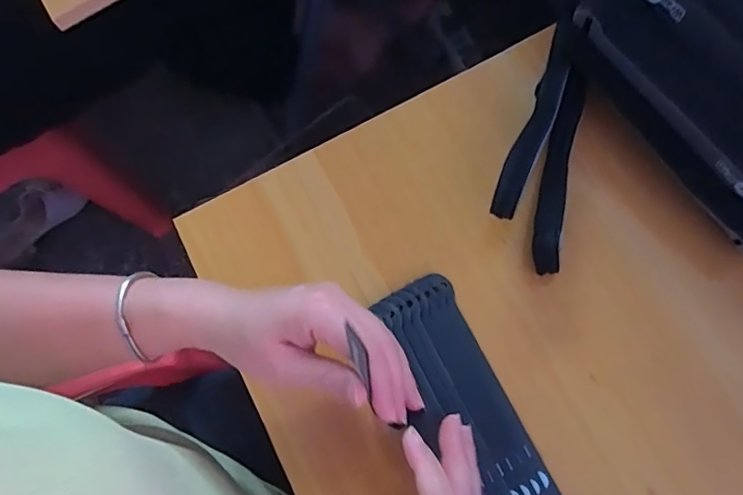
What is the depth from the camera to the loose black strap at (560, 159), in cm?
35.9
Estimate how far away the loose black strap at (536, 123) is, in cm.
35.1
